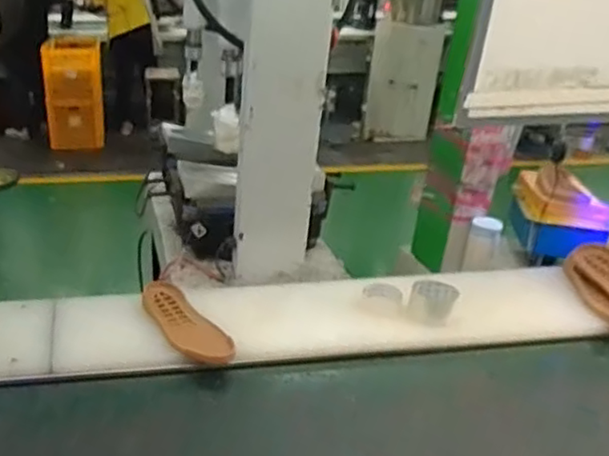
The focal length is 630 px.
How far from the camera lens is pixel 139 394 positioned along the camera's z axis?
3.612 ft

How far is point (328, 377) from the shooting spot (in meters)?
1.25

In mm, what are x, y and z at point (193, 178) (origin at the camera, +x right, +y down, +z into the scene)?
(-288, -120, 1586)

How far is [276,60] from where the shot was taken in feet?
4.15

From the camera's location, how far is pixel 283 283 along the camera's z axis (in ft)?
4.72

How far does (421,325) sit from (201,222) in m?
0.57

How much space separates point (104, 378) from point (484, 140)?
1.11 meters

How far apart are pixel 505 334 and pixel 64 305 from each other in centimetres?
92.5

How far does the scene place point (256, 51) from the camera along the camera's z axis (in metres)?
1.26

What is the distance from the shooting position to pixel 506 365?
4.369 feet

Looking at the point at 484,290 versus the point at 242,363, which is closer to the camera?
the point at 242,363

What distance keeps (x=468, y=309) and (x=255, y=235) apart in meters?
0.48

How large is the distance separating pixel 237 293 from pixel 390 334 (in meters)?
0.34

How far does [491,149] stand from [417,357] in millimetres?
643

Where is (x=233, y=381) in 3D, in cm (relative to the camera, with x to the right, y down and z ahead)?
(-13.8, 29.4, 116.6)

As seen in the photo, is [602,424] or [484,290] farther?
[484,290]

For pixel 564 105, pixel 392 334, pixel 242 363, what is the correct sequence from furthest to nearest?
1. pixel 392 334
2. pixel 242 363
3. pixel 564 105

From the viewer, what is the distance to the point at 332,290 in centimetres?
140.9

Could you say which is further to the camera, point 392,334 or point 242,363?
point 392,334

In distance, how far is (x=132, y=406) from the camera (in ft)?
3.53

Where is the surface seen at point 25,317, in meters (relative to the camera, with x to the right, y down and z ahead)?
(-0.576, 0.183, 1.208)

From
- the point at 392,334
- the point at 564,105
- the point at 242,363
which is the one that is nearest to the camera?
the point at 564,105

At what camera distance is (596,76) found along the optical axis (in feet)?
2.28
